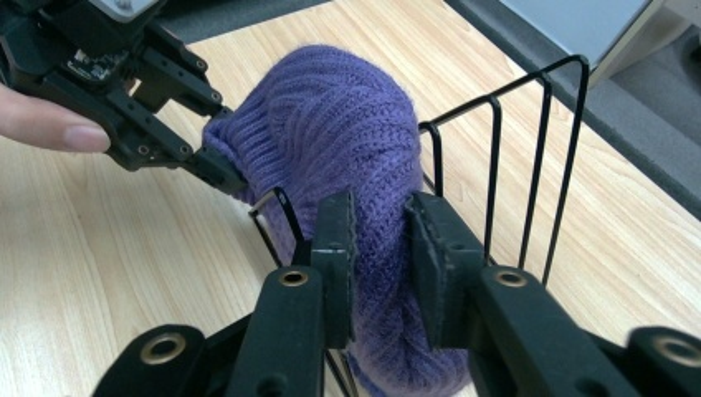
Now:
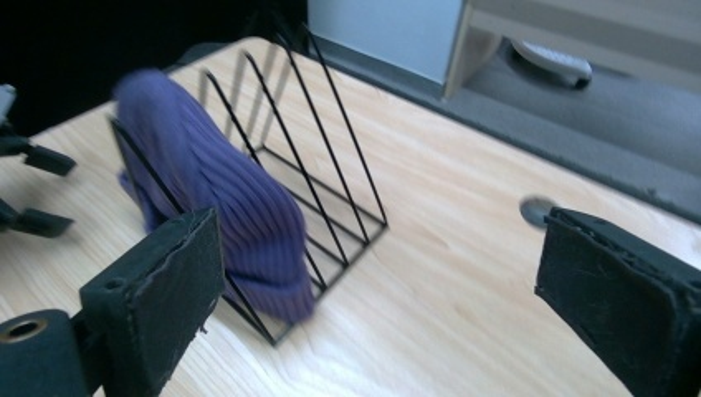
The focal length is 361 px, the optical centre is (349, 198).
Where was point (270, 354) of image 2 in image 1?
out of view
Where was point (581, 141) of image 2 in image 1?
out of view
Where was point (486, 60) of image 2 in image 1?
[655, 51]
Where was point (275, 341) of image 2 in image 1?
out of view
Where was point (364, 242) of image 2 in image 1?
hidden
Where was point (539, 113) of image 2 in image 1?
[699, 139]
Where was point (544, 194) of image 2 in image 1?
out of view
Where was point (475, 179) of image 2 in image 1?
[666, 282]
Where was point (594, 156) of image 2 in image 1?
out of view
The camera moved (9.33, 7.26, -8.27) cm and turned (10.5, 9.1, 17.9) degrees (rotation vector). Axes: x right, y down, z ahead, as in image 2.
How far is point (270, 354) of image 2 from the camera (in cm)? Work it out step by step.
Same point in image 1: out of view, so can't triangulate
Depth ≈ 28.4 cm
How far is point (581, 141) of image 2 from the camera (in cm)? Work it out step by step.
Same point in image 1: out of view, so can't triangulate
Depth ≈ 136.7 cm
